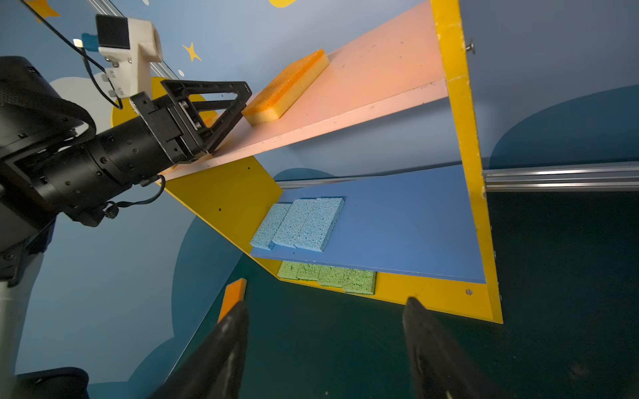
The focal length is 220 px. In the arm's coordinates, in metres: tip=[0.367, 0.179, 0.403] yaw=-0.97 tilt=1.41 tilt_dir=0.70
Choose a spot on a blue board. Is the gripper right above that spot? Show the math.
Blue board: pixel (404, 227)
Spot straight below the gripper: below the image
Offset right in the image: about 0.031 m
Offset up in the image: about 0.217 m
Image right, in the arm's axes = (cos(yaw), sin(yaw)) = (cos(-0.97), sin(-0.97)) = (0.565, -0.825)
Image up, in the arm's axes = (-sin(yaw), cos(yaw)) = (0.825, 0.565)
Move = offset right * image right + offset up * image up = 0.031 * (0.565, -0.825) + 0.217 * (0.825, 0.565) = (0.197, 0.097) m
Target = tip + move = (0.367, 0.179) + (0.197, 0.097) = (0.564, 0.276) m
Distance to move = sqrt(0.197^2 + 0.097^2) = 0.220 m
Lined up (within 0.02 m)? 0.220 >= 0.02, so no
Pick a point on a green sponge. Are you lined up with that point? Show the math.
Green sponge: pixel (360, 279)
Spot straight below the gripper: below the image
Offset right in the image: about -0.098 m
Offset up in the image: about 0.225 m
Image right, in the arm's axes = (cos(yaw), sin(yaw)) = (cos(-0.97), sin(-0.97)) = (0.565, -0.825)
Image up, in the arm's axes = (-sin(yaw), cos(yaw)) = (0.825, 0.565)
Move = offset right * image right + offset up * image up = -0.098 * (0.565, -0.825) + 0.225 * (0.825, 0.565) = (0.130, 0.208) m
Target = tip + move = (0.367, 0.179) + (0.130, 0.208) = (0.497, 0.387) m
Distance to move = sqrt(0.130^2 + 0.208^2) = 0.245 m
Lined up (within 0.02 m)? 0.245 >= 0.02, so no
